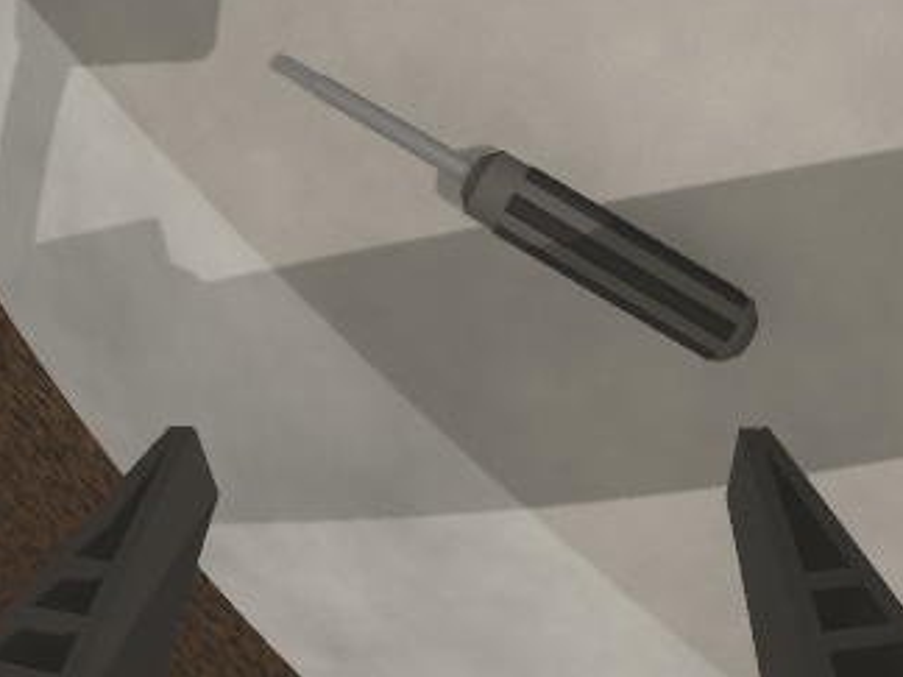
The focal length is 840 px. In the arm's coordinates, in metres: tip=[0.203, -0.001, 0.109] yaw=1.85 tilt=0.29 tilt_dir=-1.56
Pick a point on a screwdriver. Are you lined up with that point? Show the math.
Screwdriver: pixel (569, 235)
Where the gripper would land: (584, 241)
Gap right in the picture ≈ -0.004 m
Gap up in the picture ≈ 0.001 m
Picture right, in the arm's axes = (cos(yaw), sin(yaw)) = (cos(1.85), sin(1.85)) = (-0.276, 0.961)
Picture up, in the arm's axes = (-sin(yaw), cos(yaw)) = (-0.961, -0.276)
Move = gap right × picture right + gap up × picture up = -0.004 × (-0.276, 0.961) + 0.001 × (-0.961, -0.276) = (0.000, -0.004) m
Target = tip + move = (0.203, -0.001) + (0.000, -0.004) = (0.203, -0.005) m
Distance to move = √(0.000² + (-0.004)²) = 0.004 m
Lined up (within 0.02 m)? 0.004 < 0.02, so yes
